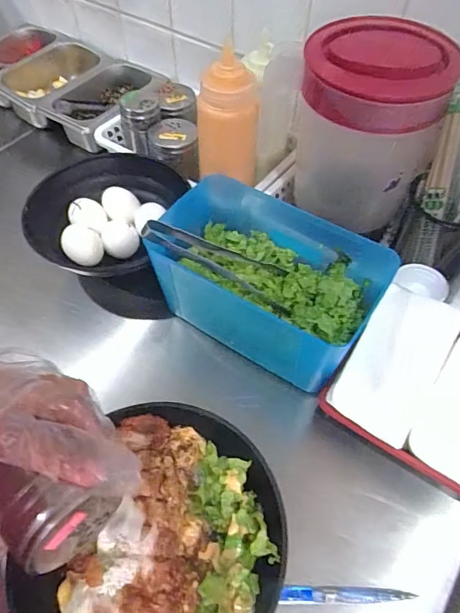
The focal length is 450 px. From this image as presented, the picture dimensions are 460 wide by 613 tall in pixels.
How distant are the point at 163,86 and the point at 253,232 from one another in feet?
0.948

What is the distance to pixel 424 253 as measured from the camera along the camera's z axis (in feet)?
1.572

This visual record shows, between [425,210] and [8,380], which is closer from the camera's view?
[8,380]

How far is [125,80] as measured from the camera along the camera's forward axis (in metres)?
0.684

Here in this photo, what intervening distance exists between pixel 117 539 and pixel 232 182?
1.070 ft

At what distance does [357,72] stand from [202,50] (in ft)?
1.014

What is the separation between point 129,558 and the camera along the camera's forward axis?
30.3 cm

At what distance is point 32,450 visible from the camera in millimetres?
238

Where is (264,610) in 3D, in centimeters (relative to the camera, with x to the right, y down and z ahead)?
(2.2, 19.4, 28.8)

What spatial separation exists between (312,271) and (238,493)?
23.0 centimetres

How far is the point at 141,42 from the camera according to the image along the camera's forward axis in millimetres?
642

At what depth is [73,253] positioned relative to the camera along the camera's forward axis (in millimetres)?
496

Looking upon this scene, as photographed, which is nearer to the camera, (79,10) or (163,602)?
(163,602)

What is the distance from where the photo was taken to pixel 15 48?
75.5cm

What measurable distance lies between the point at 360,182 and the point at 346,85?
164 mm

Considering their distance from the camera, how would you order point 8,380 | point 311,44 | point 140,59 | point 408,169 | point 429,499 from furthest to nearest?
point 140,59 > point 408,169 > point 311,44 > point 429,499 > point 8,380

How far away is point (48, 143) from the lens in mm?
691

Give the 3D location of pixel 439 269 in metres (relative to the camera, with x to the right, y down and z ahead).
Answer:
(0.228, -0.040, 0.492)

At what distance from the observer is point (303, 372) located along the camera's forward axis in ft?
1.377

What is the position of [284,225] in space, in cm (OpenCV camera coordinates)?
(5.5, -8.2, 45.6)

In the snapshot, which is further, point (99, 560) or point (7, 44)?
point (7, 44)

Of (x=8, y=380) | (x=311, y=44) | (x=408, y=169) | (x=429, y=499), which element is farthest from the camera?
(x=408, y=169)

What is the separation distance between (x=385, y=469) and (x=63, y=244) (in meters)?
0.399
